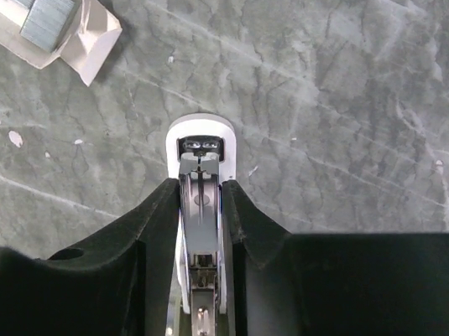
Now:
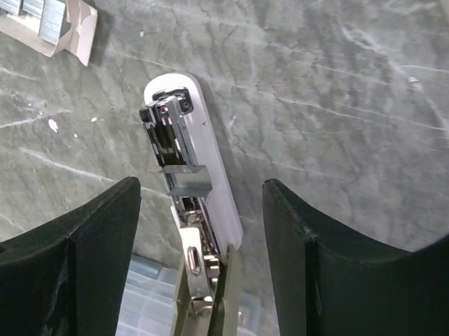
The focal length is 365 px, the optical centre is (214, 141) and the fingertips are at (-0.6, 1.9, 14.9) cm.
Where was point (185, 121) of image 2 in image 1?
[219, 173]
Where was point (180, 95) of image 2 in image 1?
[215, 143]
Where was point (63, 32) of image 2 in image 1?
[61, 36]
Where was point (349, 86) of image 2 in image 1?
[381, 158]
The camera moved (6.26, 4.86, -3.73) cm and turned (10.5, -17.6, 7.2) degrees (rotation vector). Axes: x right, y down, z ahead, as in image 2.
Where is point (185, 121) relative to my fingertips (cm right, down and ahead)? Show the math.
In image 1: (219, 173)
Lens distortion: small
Without the rotation = (219, 173) rotated by (-10.5, 17.6, -7.2) degrees = (347, 238)
Disparity in x = 347 - 185 = 162 px
Pixels from centre = 347 - 214 = 133 px
Depth = (focal length * move right - pixels from centre * move ahead) / disparity = (365 * 6.26 - 133 * (-3.73)) / 162 = (2284.9 - (-496.09)) / 162 = 2780.99 / 162 = 17.2 cm
Right of the camera = (x - centre x) * depth / focal length = (185 - 214) * 17.2 / 365 = -1.4 cm
Down from the camera = (y - centre y) * depth / focal length = (121 - 141) * 17.2 / 365 = -0.9 cm
From the fingertips = (right, down, depth) - fingertips = (-1.4, -0.9, 17.2) - (-0.6, 1.9, 14.9) = (-0.8, -2.8, 2.3) cm
Is that point where the fingertips would close? no
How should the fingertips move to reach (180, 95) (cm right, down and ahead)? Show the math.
In image 1: (215, 143)
Lens distortion: small
Without the rotation = (215, 143) rotated by (-10.5, 17.6, -7.2) degrees = (337, 205)
Disparity in x = 337 - 180 = 157 px
Pixels from centre = 337 - 214 = 123 px
Depth = (focal length * move right - pixels from centre * move ahead) / disparity = (365 * 6.26 - 123 * (-3.73)) / 157 = (2284.9 - (-458.79)) / 157 = 2743.69 / 157 = 17.5 cm
Right of the camera = (x - centre x) * depth / focal length = (180 - 214) * 17.5 / 365 = -1.6 cm
Down from the camera = (y - centre y) * depth / focal length = (95 - 141) * 17.5 / 365 = -2.2 cm
From the fingertips = (right, down, depth) - fingertips = (-1.6, -2.2, 17.5) - (-0.6, 1.9, 14.9) = (-1.0, -4.1, 2.6) cm
Is that point where the fingertips would close? no
